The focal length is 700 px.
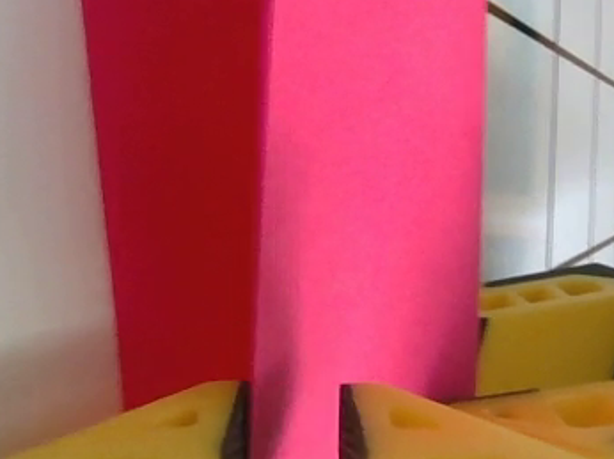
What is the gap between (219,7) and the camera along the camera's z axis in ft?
0.356

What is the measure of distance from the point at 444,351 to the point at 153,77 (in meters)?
0.080

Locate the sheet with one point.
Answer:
(369,172)

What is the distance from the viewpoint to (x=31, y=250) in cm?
8.5

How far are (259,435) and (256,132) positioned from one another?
0.161 ft

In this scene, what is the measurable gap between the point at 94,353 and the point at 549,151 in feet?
0.832

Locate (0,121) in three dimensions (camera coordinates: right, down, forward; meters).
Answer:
(-0.035, -0.013, 0.079)

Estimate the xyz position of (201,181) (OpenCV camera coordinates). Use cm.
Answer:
(-1.6, -0.8, 10.9)

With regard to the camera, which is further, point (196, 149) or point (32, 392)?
point (196, 149)

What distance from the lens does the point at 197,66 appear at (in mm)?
106

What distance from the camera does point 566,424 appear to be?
0.128 metres

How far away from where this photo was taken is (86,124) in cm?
9.0

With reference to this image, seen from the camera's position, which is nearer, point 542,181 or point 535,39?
point 535,39

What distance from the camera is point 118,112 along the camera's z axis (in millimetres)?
94

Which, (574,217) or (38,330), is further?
(574,217)

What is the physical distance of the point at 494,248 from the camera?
9.66 inches

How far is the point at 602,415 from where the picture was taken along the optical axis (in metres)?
0.129

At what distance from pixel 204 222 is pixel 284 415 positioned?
3.1 centimetres
